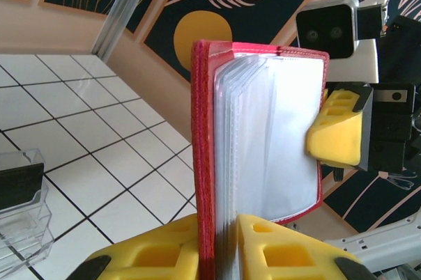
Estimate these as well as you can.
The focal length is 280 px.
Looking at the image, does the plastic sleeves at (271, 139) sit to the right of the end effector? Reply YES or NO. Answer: YES.
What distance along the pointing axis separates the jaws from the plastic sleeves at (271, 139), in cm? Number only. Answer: 5.4
